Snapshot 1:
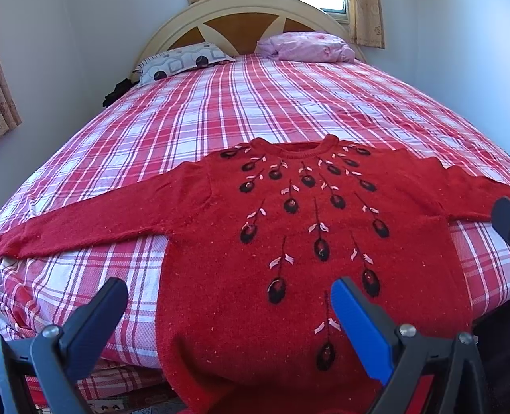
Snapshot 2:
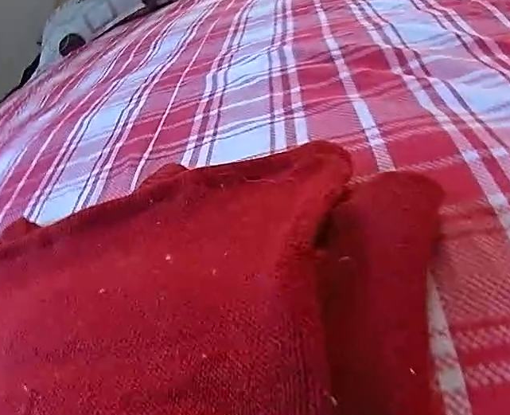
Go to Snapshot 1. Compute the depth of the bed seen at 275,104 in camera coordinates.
Roughly 0.582 metres
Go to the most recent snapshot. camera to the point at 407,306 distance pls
Roughly 0.137 metres
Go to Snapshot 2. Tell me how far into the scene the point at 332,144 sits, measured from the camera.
Roughly 0.232 metres
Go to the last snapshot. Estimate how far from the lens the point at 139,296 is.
Roughly 0.182 metres
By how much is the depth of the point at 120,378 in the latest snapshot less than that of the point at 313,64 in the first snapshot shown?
0.904 metres
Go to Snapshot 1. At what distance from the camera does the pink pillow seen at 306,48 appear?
Roughly 1.119 metres
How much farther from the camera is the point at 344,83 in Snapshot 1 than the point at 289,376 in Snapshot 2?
0.629 metres
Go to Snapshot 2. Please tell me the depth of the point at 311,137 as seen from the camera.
Roughly 0.278 metres
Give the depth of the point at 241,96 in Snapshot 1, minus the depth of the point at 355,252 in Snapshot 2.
0.504 metres
